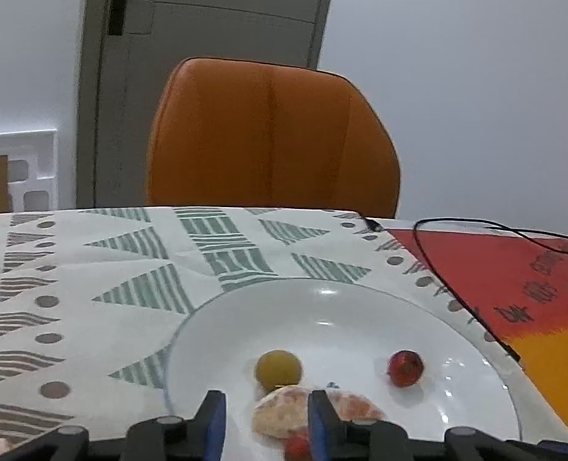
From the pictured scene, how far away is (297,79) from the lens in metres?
0.809

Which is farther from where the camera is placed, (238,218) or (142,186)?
(142,186)

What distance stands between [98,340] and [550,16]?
101.3 cm

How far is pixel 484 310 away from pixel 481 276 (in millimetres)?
86

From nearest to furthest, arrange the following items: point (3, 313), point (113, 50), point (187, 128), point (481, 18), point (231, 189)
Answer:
point (3, 313) → point (187, 128) → point (231, 189) → point (481, 18) → point (113, 50)

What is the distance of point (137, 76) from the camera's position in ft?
4.868

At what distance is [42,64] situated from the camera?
4.359 ft

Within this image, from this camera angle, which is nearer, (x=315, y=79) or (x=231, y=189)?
(x=231, y=189)

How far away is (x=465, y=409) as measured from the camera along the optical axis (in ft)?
0.825

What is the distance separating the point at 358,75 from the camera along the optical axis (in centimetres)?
147.1

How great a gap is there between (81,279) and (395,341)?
0.802ft

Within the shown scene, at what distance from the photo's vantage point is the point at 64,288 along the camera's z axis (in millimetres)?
318

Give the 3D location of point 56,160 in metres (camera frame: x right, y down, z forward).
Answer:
(-0.809, -0.274, 1.476)

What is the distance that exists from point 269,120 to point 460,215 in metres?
0.564

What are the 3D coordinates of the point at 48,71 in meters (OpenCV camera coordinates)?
(-0.798, -0.578, 1.353)

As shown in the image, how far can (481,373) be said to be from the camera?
0.265 metres

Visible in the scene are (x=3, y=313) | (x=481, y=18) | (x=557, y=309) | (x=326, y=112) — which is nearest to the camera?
(x=3, y=313)

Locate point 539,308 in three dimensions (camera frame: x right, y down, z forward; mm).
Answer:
(293, 80, 453)

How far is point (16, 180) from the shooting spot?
1.427m

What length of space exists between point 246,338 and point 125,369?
0.259 ft

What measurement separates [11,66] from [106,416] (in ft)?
4.976

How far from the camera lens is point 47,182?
1.477 metres

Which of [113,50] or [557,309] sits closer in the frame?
[557,309]
